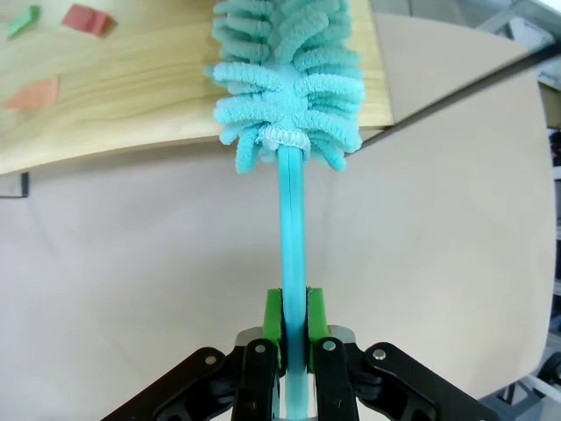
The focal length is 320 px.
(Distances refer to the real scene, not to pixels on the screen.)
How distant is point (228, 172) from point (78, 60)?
20.3cm

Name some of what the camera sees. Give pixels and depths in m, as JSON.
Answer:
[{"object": "shelf", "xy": [132, 115], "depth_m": 0.178}]

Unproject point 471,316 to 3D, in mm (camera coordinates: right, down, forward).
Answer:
(271, 145, 392)

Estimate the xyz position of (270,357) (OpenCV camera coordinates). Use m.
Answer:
(-0.005, 0.048, 0.102)

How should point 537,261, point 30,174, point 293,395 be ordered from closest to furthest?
point 293,395 < point 30,174 < point 537,261

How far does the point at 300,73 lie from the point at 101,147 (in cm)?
13.3

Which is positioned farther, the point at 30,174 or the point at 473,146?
the point at 473,146

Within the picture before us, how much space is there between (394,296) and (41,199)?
0.465m

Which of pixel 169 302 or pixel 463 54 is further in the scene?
pixel 463 54

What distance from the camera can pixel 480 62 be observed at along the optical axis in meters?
0.380

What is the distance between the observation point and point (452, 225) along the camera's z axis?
15.01 inches

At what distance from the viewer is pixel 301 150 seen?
129 millimetres

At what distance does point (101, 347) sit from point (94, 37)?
352 mm

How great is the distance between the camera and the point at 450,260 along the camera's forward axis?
0.383 m

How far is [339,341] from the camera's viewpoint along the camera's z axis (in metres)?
0.107

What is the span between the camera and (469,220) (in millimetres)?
384

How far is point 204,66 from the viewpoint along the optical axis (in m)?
0.182

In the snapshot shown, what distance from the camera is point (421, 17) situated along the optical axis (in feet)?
4.123
